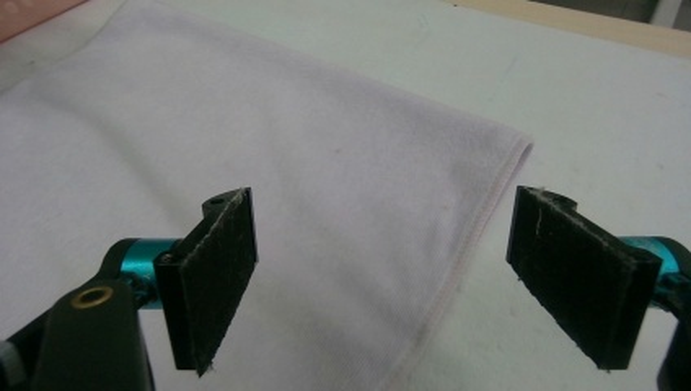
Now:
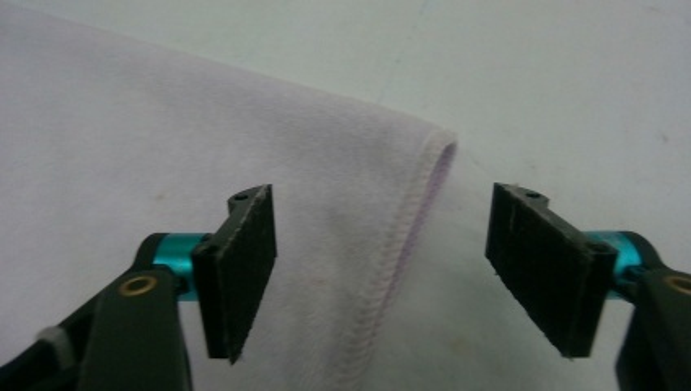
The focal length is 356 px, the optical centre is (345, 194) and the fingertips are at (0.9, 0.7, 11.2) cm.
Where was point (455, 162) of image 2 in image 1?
[527, 160]
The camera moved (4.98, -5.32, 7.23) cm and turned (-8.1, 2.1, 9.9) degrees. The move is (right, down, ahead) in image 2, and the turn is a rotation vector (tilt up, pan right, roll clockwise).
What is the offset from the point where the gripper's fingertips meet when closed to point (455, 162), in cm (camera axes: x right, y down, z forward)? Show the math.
Match in image 1: (527, 160)
Lens distortion: small
With the camera's turn undone = (527, 160) rotated by (8.1, -2.1, -9.9) degrees = (503, 79)
Shift in y = 79 - 162 = -83 px
Pixels from centre = 79 - 194 = -115 px
Depth = (focal length · move down - pixels from centre · move ahead) / shift = (356 · (-5.32) - (-115) · 7.23) / (-83) = (-1893.92 - (-831.45)) / (-83) = -1062.47 / (-83) = 12.8 cm
Right of the camera = (x - centre x) · depth / focal length = (455 - 345) · 12.8 / 356 = 4.0 cm
Down from the camera = (y - centre y) · depth / focal length = (162 - 194) · 12.8 / 356 = -1.2 cm
Offset = (right, down, depth) - fingertips = (4.0, -1.2, 12.8) - (0.9, 0.7, 11.2) = (3.1, -1.9, 1.6) cm
Is that point where the fingertips would close? no
